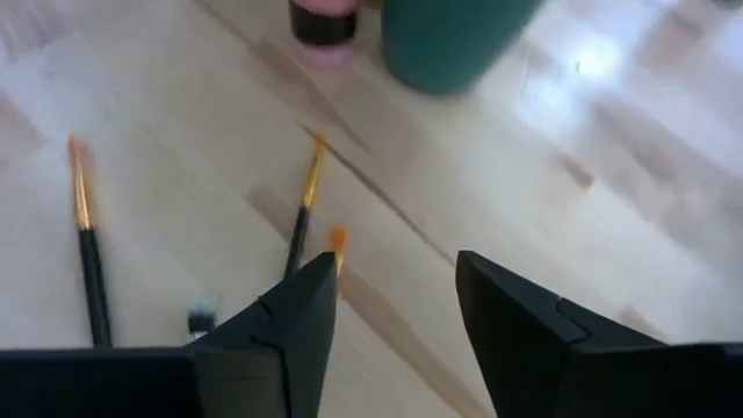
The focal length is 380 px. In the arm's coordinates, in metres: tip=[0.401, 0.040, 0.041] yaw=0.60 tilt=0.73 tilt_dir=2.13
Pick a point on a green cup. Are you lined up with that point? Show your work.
Green cup: pixel (447, 36)
Where the gripper would land if lowered straight down: (389, 295)
Error right in the picture: about 0.021 m
Error up in the picture: about 0.097 m
Picture right, in the arm's axes = (cos(yaw), sin(yaw)) = (cos(0.60), sin(0.60)) = (0.825, 0.565)
Picture up, in the arm's axes = (-sin(yaw), cos(yaw)) = (-0.565, 0.825)
Move = error right * picture right + error up * picture up = 0.021 * (0.825, 0.565) + 0.097 * (-0.565, 0.825) = (-0.037, 0.092) m
Target = tip + move = (0.401, 0.040) + (-0.037, 0.092) = (0.364, 0.132) m
Distance to move = sqrt((-0.037)^2 + 0.092^2) = 0.099 m
Lined up (within 0.02 m)? 0.099 >= 0.02, so no
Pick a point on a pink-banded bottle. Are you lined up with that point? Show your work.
Pink-banded bottle: pixel (323, 17)
Where the gripper would land if lowered straight down: (389, 295)
Error right in the picture: about -0.031 m
Error up in the picture: about 0.116 m
Picture right, in the arm's axes = (cos(yaw), sin(yaw)) = (cos(0.60), sin(0.60)) = (0.825, 0.565)
Picture up, in the arm's axes = (-sin(yaw), cos(yaw)) = (-0.565, 0.825)
Move = error right * picture right + error up * picture up = -0.031 * (0.825, 0.565) + 0.116 * (-0.565, 0.825) = (-0.091, 0.078) m
Target = tip + move = (0.401, 0.040) + (-0.091, 0.078) = (0.310, 0.118) m
Distance to move = sqrt((-0.091)^2 + 0.078^2) = 0.120 m
Lined up (within 0.02 m)? 0.120 >= 0.02, so no
